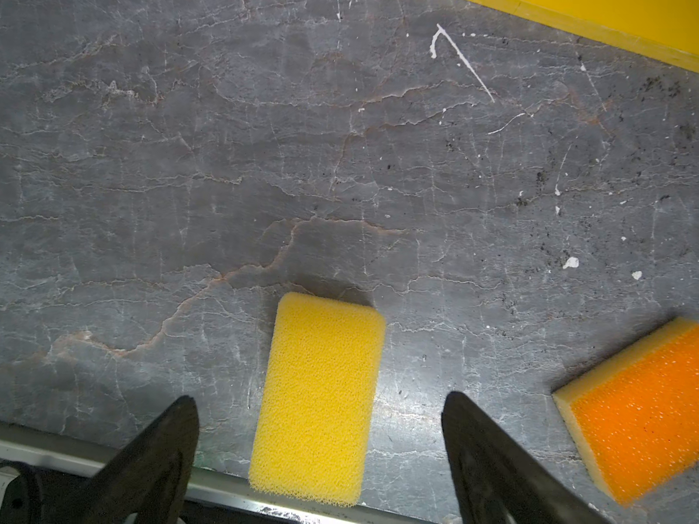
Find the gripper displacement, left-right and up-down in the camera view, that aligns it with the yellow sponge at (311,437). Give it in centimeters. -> 0.5 cm to the left, 8.9 cm down
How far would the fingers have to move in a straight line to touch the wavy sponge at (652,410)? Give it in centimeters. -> 24.8 cm
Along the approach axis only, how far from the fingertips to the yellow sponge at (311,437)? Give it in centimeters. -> 5.1 cm
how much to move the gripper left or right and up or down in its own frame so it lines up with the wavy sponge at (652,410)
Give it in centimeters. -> 22.2 cm to the right, 9.0 cm down
